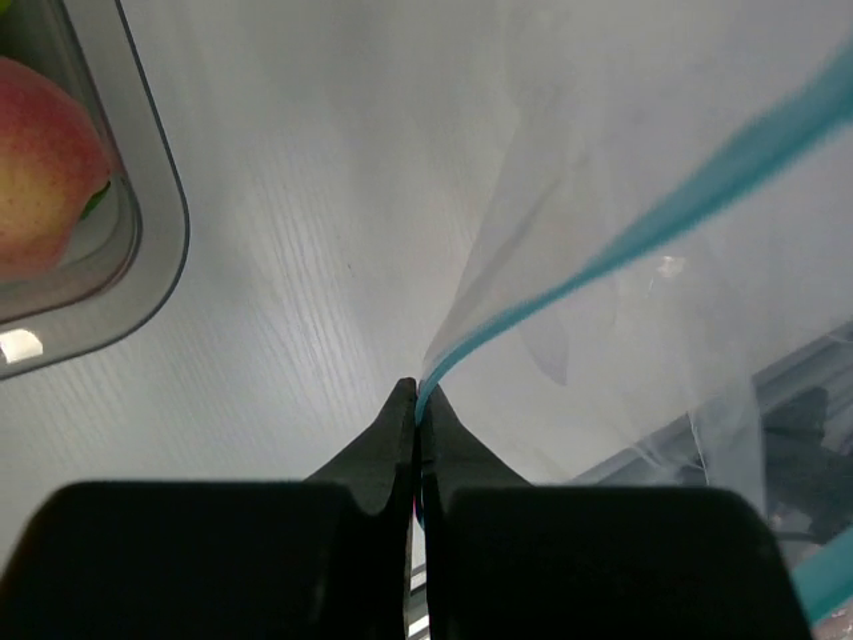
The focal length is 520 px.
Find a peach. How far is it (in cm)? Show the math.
Position in the image: (55, 160)
Opposite edges: (55, 84), (55, 264)
Size in pixels = 264 - 84 = 180 px
Physical size: about 5.9 cm
Distance from the camera = focal length * physical size / size in pixels = 520 * 5.9 / 180 = 17.0 cm
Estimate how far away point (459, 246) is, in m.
0.307
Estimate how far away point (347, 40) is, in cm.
25.2
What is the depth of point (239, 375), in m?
0.269
